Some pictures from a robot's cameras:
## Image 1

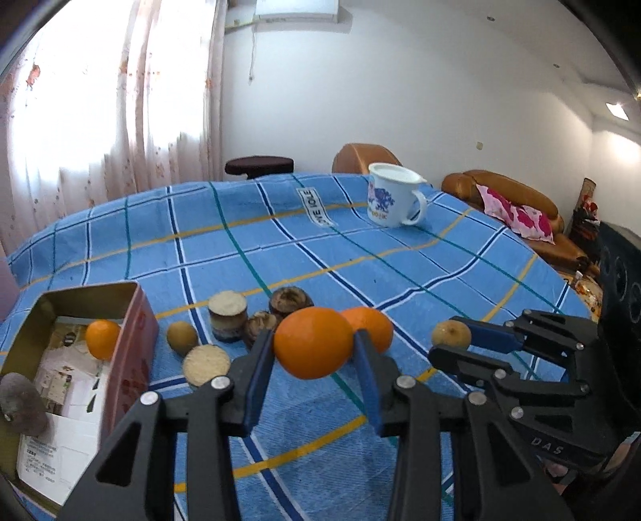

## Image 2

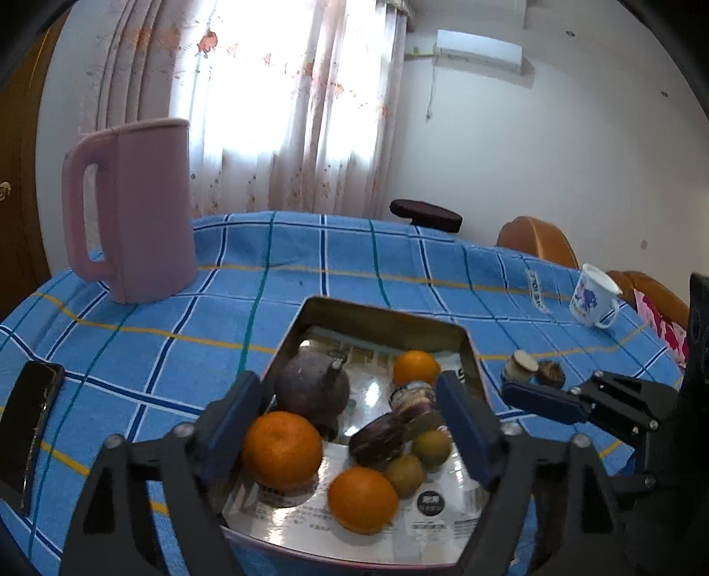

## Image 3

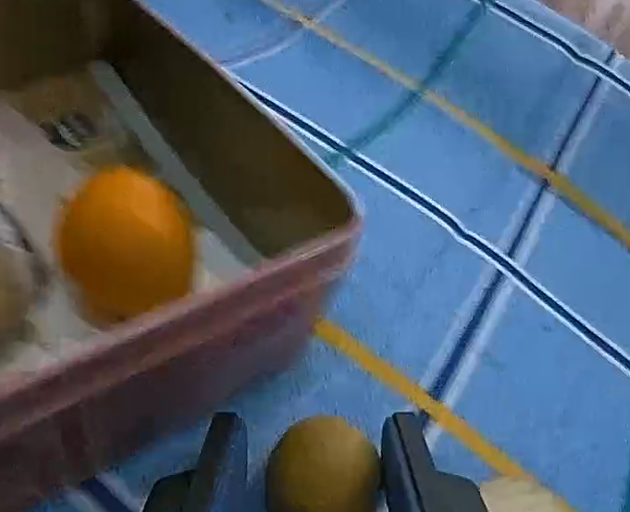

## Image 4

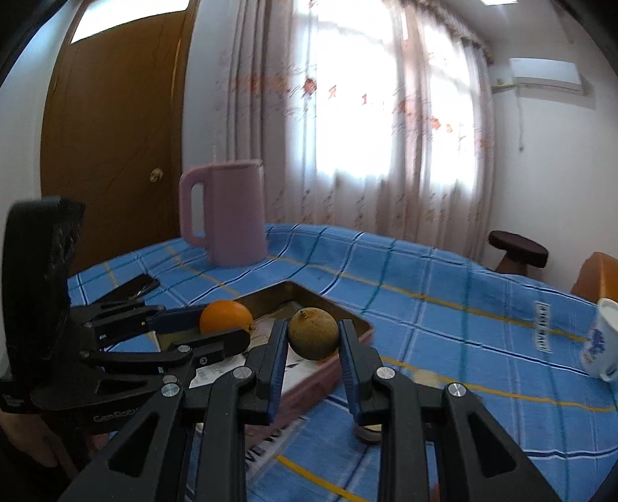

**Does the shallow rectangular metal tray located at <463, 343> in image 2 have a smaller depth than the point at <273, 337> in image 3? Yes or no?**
no

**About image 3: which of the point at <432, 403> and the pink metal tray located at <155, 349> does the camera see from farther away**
point at <432, 403>

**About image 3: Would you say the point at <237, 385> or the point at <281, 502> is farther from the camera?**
point at <237, 385>

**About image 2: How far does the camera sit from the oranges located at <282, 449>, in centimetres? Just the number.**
12.2

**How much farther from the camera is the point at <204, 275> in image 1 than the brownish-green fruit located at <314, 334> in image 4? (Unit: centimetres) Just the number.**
15.4

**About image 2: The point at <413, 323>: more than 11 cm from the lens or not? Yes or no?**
yes

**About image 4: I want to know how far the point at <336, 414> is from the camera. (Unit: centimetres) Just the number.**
17.9

